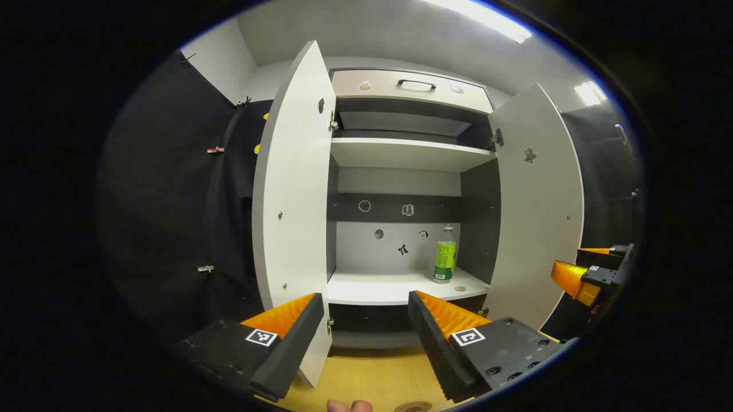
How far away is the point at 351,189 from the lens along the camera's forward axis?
27.13 inches

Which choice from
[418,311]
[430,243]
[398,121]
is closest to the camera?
[418,311]

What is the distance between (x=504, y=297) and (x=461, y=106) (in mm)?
634

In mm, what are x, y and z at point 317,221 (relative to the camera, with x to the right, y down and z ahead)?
(-94, 29, 350)

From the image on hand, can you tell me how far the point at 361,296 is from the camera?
44.5cm

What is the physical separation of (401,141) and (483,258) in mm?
484

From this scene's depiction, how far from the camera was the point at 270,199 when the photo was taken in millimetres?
172

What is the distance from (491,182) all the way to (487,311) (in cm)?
45.3

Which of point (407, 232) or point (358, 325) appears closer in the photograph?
point (358, 325)

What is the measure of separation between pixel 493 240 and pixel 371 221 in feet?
1.43

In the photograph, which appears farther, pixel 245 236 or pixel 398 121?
pixel 245 236

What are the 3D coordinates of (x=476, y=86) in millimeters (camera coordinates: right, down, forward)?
(405, -505, 425)

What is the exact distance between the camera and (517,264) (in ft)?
1.01

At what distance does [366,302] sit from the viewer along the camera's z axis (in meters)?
0.41

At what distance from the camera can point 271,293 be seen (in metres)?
0.15

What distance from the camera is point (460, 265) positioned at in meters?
0.63

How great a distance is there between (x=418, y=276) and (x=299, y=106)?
25.57 inches

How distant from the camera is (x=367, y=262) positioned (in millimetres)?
683

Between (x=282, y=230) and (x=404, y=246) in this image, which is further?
(x=404, y=246)

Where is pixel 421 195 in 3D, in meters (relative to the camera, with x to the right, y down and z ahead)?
(0.219, -0.054, 0.689)

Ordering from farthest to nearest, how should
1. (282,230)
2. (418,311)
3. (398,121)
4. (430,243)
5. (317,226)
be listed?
1. (430,243)
2. (398,121)
3. (317,226)
4. (282,230)
5. (418,311)

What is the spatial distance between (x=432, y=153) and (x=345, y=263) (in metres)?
0.54

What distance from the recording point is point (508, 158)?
14.40 inches
